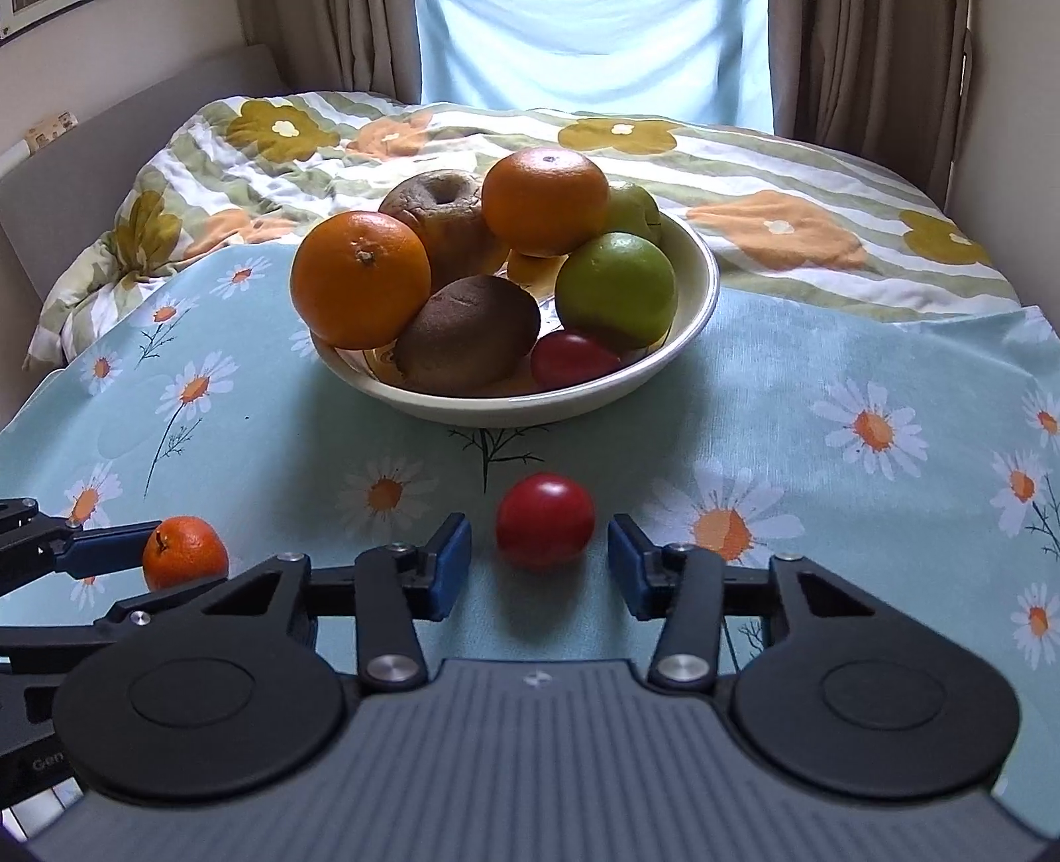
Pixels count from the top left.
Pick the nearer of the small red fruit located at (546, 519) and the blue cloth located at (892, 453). The small red fruit is closer.
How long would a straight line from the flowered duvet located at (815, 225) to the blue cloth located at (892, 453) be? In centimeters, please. approx 62.7 centimeters
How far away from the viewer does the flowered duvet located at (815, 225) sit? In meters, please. I'd say 0.648 meters.
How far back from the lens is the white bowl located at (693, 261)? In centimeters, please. I'd say 22.9 centimeters.
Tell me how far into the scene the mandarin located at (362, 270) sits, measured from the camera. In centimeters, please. 17.8 centimeters.
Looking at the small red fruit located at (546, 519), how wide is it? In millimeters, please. About 28 millimeters, judging by the image.
